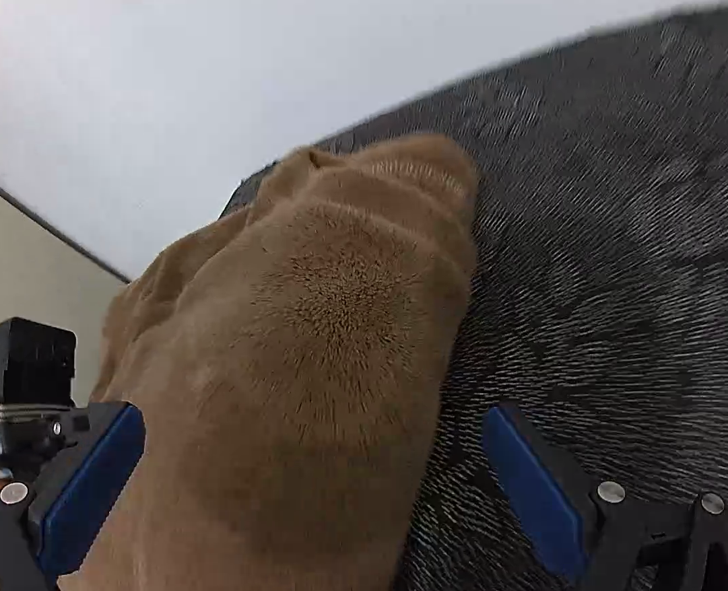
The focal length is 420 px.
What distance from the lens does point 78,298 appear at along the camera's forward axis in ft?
2.917

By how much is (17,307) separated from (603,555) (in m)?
1.153

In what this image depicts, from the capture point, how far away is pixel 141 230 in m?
0.744

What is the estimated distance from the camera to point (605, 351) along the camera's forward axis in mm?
145

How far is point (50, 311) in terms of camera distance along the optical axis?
2.751ft

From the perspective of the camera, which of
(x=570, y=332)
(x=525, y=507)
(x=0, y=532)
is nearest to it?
(x=0, y=532)

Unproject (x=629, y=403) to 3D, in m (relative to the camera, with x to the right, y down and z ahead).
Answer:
(0.099, 0.040, 0.128)

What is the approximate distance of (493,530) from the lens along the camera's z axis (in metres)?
0.132

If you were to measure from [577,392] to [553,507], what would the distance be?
86 millimetres

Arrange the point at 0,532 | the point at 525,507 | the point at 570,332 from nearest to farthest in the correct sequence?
the point at 0,532 → the point at 525,507 → the point at 570,332

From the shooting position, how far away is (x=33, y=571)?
3.7 centimetres

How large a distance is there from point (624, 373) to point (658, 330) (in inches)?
0.89

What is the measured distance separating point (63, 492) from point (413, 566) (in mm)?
132

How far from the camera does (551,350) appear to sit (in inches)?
6.34

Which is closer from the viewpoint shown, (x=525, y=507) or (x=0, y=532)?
(x=0, y=532)

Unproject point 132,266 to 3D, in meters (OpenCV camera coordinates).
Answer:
(-0.549, -0.066, 0.884)

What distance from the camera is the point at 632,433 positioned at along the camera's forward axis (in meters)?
0.122

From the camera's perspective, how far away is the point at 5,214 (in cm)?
74.3

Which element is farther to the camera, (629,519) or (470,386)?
(470,386)

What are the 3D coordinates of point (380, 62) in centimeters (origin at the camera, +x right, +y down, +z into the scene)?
(2.1, -22.6, 36.2)

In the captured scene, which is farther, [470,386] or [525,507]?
[470,386]

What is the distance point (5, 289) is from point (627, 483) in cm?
116.3
